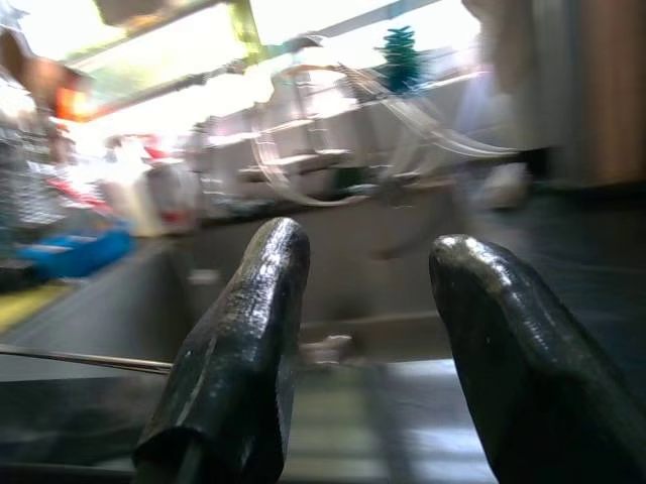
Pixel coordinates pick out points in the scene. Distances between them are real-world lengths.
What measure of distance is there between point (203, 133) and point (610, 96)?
2.043 feet

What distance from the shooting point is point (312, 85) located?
0.652m

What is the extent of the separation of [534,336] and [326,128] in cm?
62.8

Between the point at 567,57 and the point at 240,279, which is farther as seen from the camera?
the point at 567,57

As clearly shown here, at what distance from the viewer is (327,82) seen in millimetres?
656

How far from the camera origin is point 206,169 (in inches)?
29.98

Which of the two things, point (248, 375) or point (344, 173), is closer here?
point (248, 375)

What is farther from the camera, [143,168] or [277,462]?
[143,168]

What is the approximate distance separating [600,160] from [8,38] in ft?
3.174

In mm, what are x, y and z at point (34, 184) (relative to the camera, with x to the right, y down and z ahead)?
(-547, -93, 752)

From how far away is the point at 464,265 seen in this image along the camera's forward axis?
0.266 feet

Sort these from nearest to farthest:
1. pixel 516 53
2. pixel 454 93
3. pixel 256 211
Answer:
pixel 516 53 → pixel 454 93 → pixel 256 211

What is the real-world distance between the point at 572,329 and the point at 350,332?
0.647 m

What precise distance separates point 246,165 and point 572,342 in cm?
70.6

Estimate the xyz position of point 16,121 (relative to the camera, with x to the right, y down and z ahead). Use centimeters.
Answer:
(-57.1, -20.7, 73.8)

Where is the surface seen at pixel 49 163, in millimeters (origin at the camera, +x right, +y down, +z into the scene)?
(-538, -136, 781)

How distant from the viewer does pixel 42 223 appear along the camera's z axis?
758 millimetres

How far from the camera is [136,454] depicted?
0.055 metres

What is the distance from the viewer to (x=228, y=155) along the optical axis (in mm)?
749

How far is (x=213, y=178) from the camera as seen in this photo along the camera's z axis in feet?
2.540

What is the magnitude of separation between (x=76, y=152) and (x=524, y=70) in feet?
2.714

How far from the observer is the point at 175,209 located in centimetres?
75.1

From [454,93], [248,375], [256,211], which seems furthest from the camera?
[256,211]
